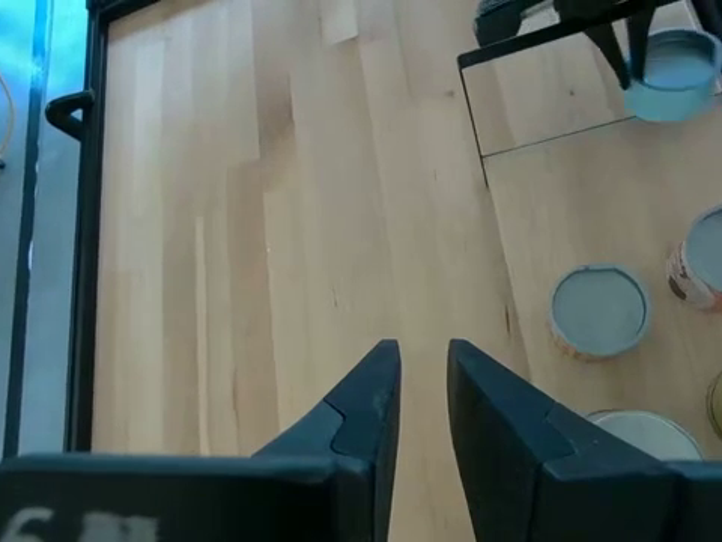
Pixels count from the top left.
Where along the depth axis is the spot at pixel (567, 158), counting from the camera?
[a] 19.8 cm
[b] 87.8 cm
[c] 41.7 cm
[d] 185.0 cm
c
What's the range from the camera to the spot at pixel (48, 155)?
[a] 48.3 cm
[b] 208.7 cm
[c] 100.4 cm
b
So how far away from us is the blue-sided can located at (676, 73) in this picture?
[a] 18.6 cm
[b] 35.2 cm
b
Give me the depth of the shelf located at (552, 91).
[a] 11.8 cm
[b] 97.9 cm
[c] 24.0 cm
[d] 48.4 cm
d
Of the spot at pixel (14, 118) and the spot at pixel (561, 268), which sits deeper in the scene?
[a] the spot at pixel (561, 268)
[b] the spot at pixel (14, 118)
b
The spot at pixel (160, 56) is how far from the camera?
[a] 69.6 cm
[b] 123.0 cm
a
Tell me which of the spot at pixel (62, 39) and the spot at pixel (8, 383) sits nearer to the lens.
[a] the spot at pixel (62, 39)
[b] the spot at pixel (8, 383)
b
